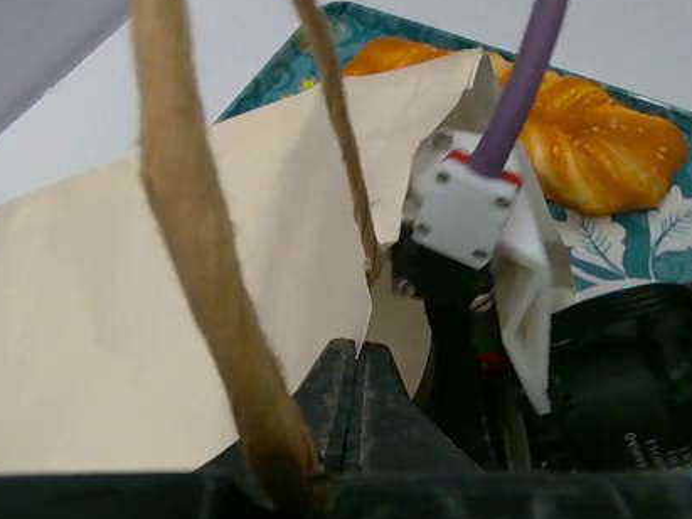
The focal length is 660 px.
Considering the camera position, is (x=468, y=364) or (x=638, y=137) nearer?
(x=468, y=364)

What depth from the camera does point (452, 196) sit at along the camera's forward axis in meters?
0.146

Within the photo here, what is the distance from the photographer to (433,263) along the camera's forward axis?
0.510 ft

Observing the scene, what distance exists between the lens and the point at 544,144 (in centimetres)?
39.5

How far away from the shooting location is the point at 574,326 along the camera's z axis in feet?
0.644

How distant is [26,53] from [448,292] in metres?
0.489

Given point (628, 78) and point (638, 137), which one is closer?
point (638, 137)

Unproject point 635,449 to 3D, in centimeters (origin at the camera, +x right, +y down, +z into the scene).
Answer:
(8.2, 5.4, 18.0)

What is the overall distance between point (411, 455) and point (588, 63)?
1.525ft

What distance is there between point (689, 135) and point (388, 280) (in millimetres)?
357

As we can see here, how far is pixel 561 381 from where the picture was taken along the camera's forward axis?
0.607ft

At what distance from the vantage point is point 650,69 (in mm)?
468

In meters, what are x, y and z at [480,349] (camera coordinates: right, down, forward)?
(0.039, 0.026, 0.188)

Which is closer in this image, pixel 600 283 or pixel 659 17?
pixel 600 283

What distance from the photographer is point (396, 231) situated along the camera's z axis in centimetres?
15.8

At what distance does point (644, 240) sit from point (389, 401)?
1.122 feet

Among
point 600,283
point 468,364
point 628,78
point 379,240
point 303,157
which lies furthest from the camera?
point 628,78

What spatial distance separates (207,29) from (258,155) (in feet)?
1.183

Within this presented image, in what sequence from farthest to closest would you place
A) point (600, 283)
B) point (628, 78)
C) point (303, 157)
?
point (628, 78) > point (600, 283) > point (303, 157)

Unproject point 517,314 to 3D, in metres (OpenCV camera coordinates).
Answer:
(0.044, 0.014, 0.166)

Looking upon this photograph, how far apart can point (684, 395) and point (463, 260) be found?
0.079m

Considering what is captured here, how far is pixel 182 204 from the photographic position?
2.26 inches

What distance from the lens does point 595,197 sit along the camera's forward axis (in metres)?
0.388
